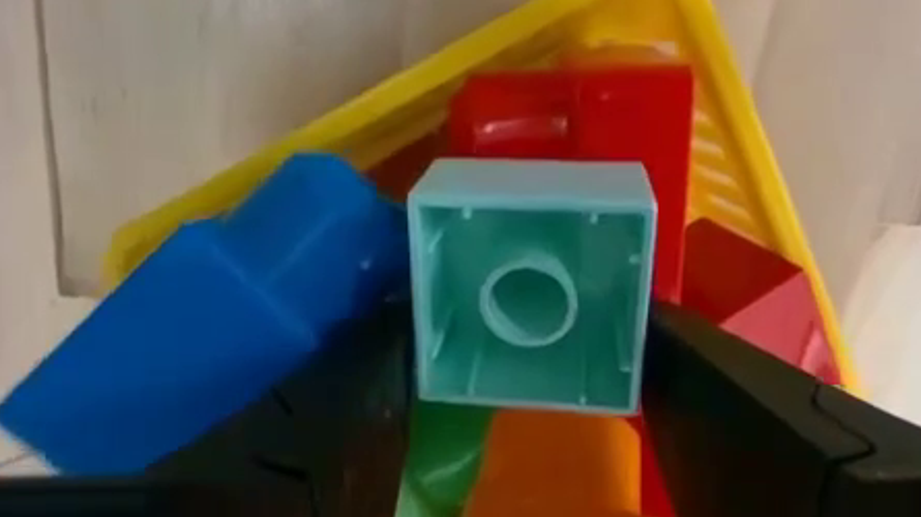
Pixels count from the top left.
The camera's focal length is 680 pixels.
[request] Determine the physical width of the pale green block seen at column 532, row 288.
[reply] Somewhere near 30 mm.
[request] depth of the blue block seen at column 197, row 342
[reply] Estimated at 88 mm.
[request] From this vantage point, how far off is the pale green block seen at column 532, row 288?
[reply] That's 92 mm.
